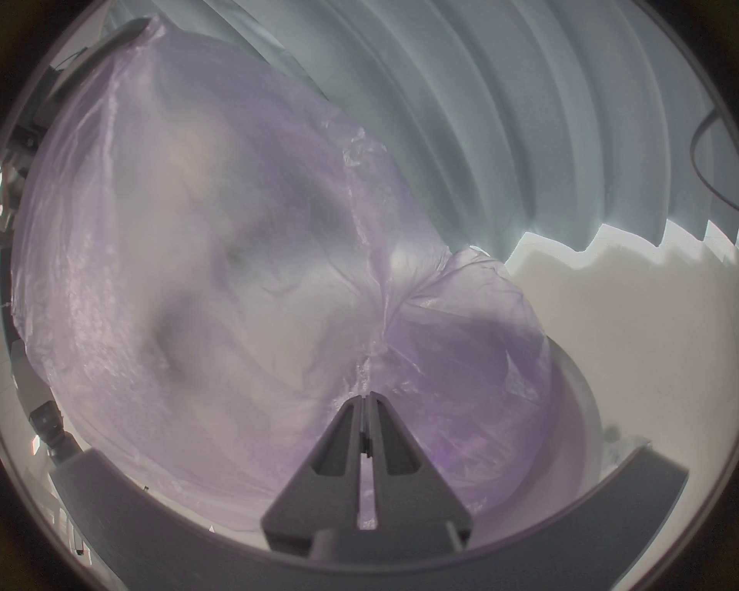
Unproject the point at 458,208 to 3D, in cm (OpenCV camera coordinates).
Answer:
(22.1, -21.4, 44.2)

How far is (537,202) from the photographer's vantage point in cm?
34.6

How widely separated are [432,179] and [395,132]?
5.20 inches

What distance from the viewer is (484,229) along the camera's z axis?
1.538ft

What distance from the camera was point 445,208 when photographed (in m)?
0.446

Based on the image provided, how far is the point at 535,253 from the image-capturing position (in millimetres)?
389

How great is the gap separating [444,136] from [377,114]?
0.151 m

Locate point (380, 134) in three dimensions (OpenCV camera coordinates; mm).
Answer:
(26, -346, 356)

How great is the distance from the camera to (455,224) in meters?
0.470

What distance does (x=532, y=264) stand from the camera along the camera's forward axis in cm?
38.0

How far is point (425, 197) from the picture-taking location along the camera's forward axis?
0.439m

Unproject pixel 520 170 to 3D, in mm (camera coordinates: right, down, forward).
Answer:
(307, -252, 299)

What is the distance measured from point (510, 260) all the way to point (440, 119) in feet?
1.196

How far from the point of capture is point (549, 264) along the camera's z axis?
1.151 feet

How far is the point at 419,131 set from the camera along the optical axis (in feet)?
1.109
